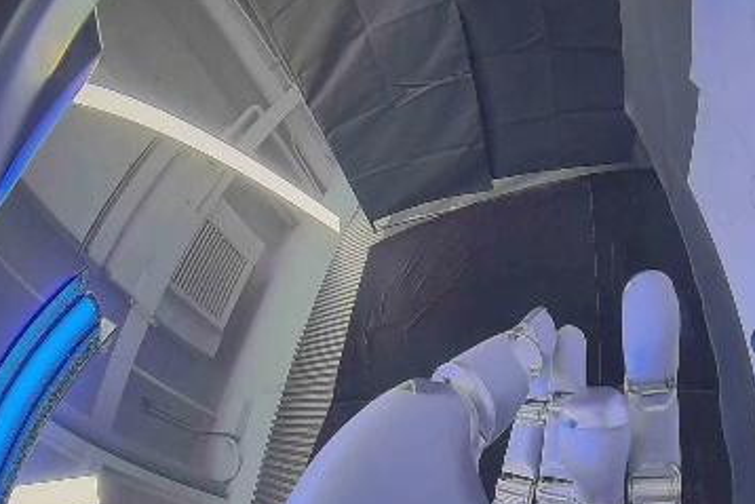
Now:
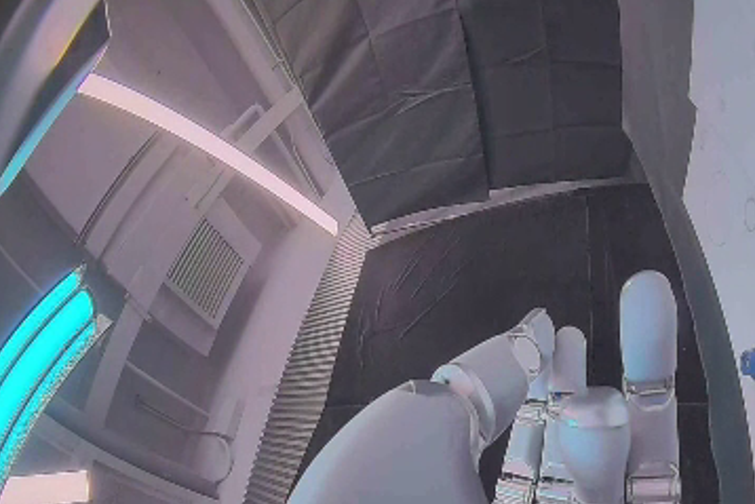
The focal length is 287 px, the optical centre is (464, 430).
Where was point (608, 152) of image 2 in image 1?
[611, 138]
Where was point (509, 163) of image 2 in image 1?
[511, 152]
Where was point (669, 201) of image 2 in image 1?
[675, 183]
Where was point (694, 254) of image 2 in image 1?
[701, 235]
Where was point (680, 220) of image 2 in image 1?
[685, 201]
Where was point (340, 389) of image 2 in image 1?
[347, 384]
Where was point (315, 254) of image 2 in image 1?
[318, 251]
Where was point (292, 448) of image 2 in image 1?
[300, 445]
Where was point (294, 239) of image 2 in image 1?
[297, 237]
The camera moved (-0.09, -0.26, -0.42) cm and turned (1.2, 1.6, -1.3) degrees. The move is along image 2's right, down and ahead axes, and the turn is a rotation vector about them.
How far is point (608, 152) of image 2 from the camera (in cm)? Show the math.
Match in image 1: (611, 138)
Lens distortion: too large to triangulate
Estimated depth ~ 78.0 cm
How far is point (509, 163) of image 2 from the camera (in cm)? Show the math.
Match in image 1: (511, 152)
Lens distortion: too large to triangulate
Estimated depth ~ 92.2 cm
